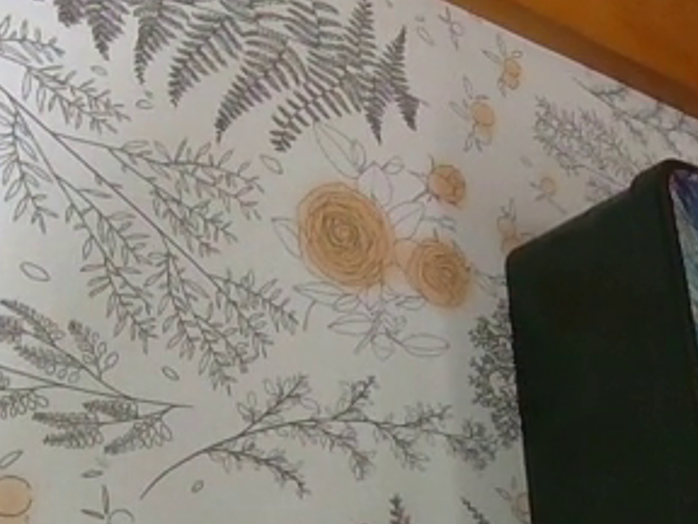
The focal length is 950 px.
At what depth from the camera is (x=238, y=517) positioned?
0.935 feet

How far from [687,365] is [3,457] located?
7.78 inches

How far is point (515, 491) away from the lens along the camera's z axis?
0.34 metres

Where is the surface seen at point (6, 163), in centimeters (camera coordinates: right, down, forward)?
(-9.7, -2.8, 28.5)

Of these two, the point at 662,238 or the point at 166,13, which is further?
the point at 166,13

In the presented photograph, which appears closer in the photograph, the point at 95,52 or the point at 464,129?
the point at 95,52

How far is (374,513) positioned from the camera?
12.15 inches

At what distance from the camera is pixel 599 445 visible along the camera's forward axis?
0.32 meters

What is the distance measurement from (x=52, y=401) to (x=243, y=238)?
0.266 ft

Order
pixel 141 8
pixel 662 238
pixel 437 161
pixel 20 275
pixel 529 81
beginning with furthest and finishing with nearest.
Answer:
pixel 529 81, pixel 437 161, pixel 141 8, pixel 662 238, pixel 20 275

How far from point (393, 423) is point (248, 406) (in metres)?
0.05

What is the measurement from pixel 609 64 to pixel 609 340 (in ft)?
0.61

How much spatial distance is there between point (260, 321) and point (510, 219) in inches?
5.02

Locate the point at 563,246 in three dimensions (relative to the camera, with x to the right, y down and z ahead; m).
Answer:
(0.081, -0.006, 0.348)

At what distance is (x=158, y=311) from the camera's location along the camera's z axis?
0.29m

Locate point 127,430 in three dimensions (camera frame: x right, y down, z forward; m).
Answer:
(-0.061, 0.047, 0.277)

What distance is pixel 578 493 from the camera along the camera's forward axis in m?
0.32

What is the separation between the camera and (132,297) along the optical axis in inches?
11.47

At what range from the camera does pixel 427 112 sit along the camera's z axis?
38.4 centimetres

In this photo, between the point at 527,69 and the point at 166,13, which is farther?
the point at 527,69

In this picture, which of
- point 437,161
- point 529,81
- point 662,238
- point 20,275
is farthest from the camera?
point 529,81

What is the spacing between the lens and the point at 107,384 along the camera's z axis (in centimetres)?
27.9

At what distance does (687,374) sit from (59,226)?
0.20 m
